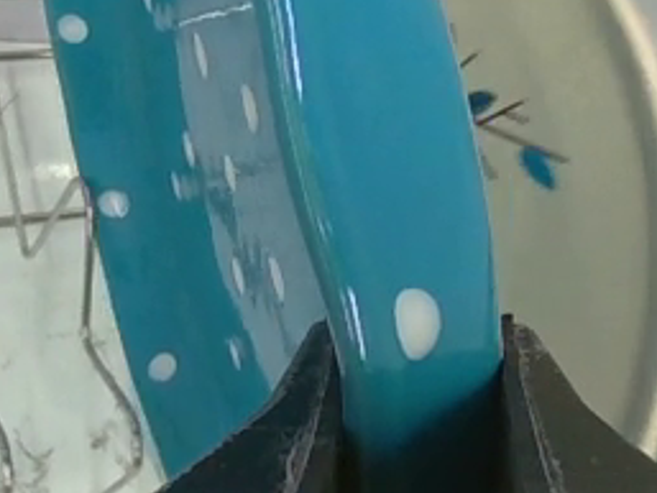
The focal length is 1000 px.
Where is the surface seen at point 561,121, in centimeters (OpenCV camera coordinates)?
(5.1, -2.7, 21.3)

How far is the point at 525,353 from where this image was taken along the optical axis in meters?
0.13

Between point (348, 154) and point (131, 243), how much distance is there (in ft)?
0.46

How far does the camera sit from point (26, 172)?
36.6 cm

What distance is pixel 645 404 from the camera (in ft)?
0.63

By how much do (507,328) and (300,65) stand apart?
0.05 m

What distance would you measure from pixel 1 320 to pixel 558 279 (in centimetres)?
20.5

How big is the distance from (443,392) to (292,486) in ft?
0.10

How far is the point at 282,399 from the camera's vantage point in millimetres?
113

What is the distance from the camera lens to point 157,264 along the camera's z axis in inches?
9.38

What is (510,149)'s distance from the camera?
0.738 feet

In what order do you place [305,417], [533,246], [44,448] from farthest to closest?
[44,448] → [533,246] → [305,417]

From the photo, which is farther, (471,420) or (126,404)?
(126,404)

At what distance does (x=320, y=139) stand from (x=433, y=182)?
1.4 cm

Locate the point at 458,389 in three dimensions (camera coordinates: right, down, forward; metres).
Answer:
(0.015, 0.016, 0.115)

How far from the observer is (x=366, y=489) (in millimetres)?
113

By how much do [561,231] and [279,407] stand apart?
11.8cm

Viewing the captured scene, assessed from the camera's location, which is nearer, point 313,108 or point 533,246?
point 313,108

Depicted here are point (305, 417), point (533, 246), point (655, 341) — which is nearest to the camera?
point (305, 417)

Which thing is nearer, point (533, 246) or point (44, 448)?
point (533, 246)

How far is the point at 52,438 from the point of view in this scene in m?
0.34

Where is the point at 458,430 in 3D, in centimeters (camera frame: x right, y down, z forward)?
(1.5, 2.1, 11.7)

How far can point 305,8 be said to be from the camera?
0.11 metres
